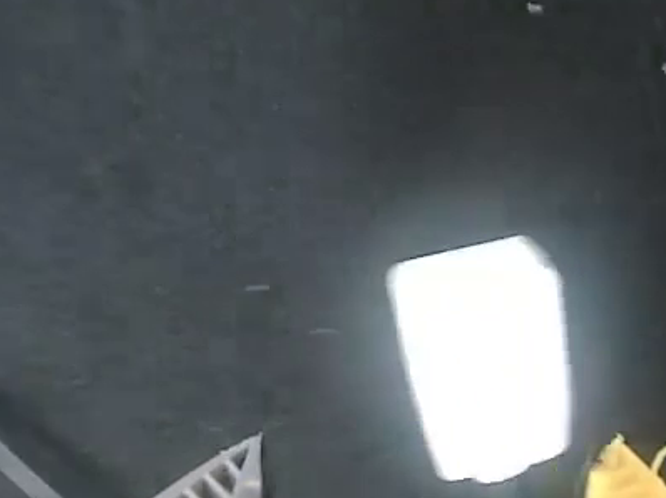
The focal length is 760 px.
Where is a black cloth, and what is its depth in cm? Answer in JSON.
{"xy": [171, 131], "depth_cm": 14.5}
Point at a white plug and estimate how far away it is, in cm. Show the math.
Pixel: (479, 356)
Edge pixels: (407, 380), (567, 345)
Apparent size = sqrt((567 - 407)^2 + (380 - 345)^2) = 164 px
Real size ≈ 3.7 cm
Depth = focal length * real size / apparent size = 760 * 3.7 / 164 = 17.1 cm
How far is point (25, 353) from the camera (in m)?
0.167
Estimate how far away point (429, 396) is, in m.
0.176
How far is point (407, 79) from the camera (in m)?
0.142
